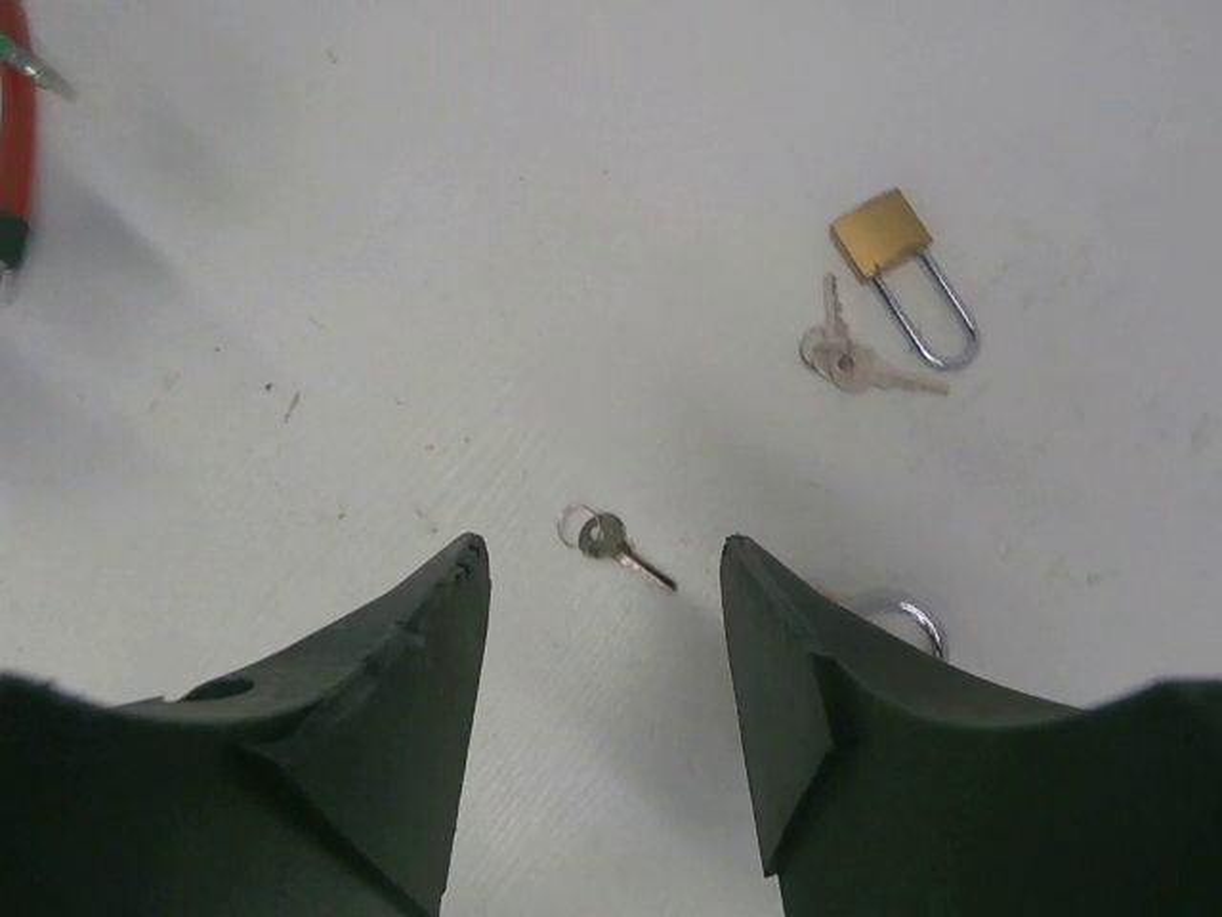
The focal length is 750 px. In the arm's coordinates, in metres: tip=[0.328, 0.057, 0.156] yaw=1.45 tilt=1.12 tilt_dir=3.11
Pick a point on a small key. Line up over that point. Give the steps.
Small key: pixel (604, 535)
Going straight down, the gripper lands at: (676, 591)
Gap right in the picture ≈ -0.028 m
Gap up in the picture ≈ 0.022 m
Picture right, in the arm's axes = (cos(yaw), sin(yaw)) = (cos(1.45), sin(1.45)) = (0.121, 0.993)
Picture up, in the arm's axes = (-sin(yaw), cos(yaw)) = (-0.993, 0.121)
Move = gap right * picture right + gap up * picture up = -0.028 * (0.121, 0.993) + 0.022 * (-0.993, 0.121) = (-0.025, -0.025) m
Target = tip + move = (0.328, 0.057) + (-0.025, -0.025) = (0.303, 0.032) m
Length of the move = sqrt((-0.025)^2 + (-0.025)^2) = 0.035 m
Lined up before moving (within 0.02 m)? 0.035 >= 0.02, so no
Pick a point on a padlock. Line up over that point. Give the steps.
Padlock: pixel (884, 234)
Going straight down, the gripper lands at: (676, 591)
Gap right in the picture ≈ 0.085 m
Gap up in the picture ≈ 0.133 m
Picture right, in the arm's axes = (cos(yaw), sin(yaw)) = (cos(1.45), sin(1.45)) = (0.121, 0.993)
Picture up, in the arm's axes = (-sin(yaw), cos(yaw)) = (-0.993, 0.121)
Move = gap right * picture right + gap up * picture up = 0.085 * (0.121, 0.993) + 0.133 * (-0.993, 0.121) = (-0.122, 0.100) m
Target = tip + move = (0.328, 0.057) + (-0.122, 0.100) = (0.206, 0.157) m
Length of the move = sqrt((-0.122)^2 + 0.100^2) = 0.158 m
Lined up before moving (within 0.02 m)? 0.158 >= 0.02, so no
